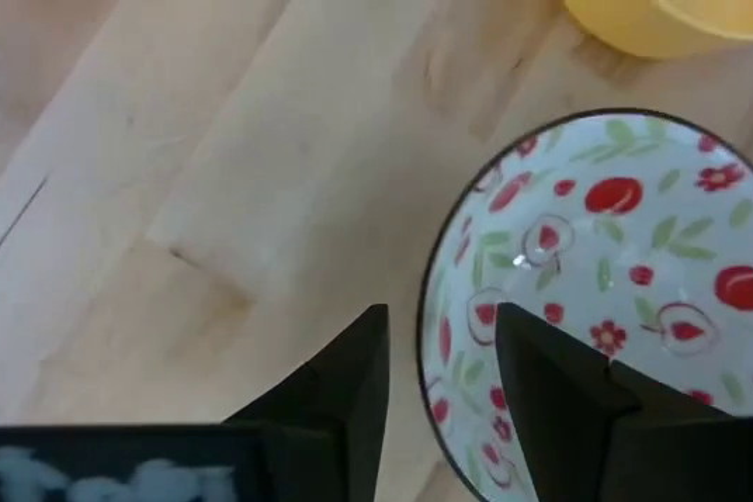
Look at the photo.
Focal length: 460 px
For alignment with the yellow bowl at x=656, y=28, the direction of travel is right.
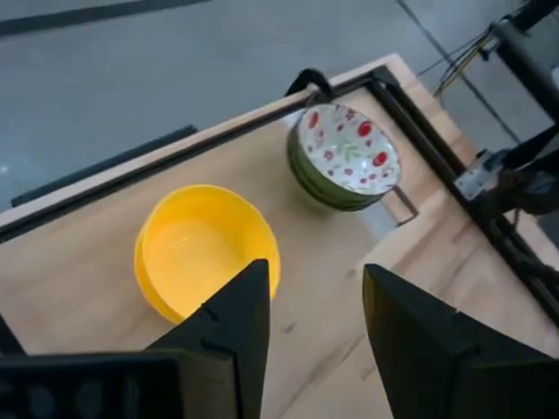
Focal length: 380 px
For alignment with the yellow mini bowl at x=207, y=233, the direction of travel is left.
